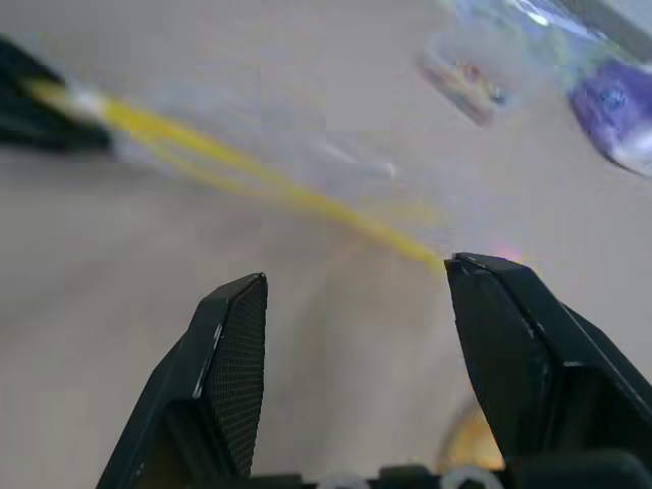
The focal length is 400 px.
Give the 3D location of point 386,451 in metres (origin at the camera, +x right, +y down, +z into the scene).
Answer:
(0.026, 0.082, 0.157)

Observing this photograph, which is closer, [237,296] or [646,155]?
[237,296]

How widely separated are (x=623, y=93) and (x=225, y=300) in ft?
1.75

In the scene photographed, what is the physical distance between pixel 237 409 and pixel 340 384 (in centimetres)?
9.5

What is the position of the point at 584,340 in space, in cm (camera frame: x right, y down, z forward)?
(4.1, 1.5, 6.2)

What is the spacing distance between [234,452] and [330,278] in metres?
0.12

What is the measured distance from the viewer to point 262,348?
0.10 metres

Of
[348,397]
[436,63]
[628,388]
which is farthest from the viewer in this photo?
[436,63]

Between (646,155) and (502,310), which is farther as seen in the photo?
(646,155)

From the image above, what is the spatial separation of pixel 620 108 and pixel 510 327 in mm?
500

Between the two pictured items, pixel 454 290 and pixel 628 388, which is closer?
pixel 628 388

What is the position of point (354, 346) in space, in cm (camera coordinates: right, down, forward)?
(1.4, 4.4, 17.3)

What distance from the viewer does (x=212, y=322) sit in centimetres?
7.2

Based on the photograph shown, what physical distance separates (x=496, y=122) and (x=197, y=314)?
34.9 cm

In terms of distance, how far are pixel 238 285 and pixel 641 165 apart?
0.51 meters

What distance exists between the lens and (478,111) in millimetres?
346

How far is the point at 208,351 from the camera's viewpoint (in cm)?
6.6

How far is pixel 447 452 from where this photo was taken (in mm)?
166

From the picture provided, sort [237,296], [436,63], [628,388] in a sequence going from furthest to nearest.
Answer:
[436,63], [237,296], [628,388]

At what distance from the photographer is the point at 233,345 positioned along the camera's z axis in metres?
0.07

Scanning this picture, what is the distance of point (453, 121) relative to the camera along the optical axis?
32.1 cm

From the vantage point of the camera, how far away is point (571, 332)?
63 millimetres

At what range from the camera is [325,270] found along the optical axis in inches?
7.39
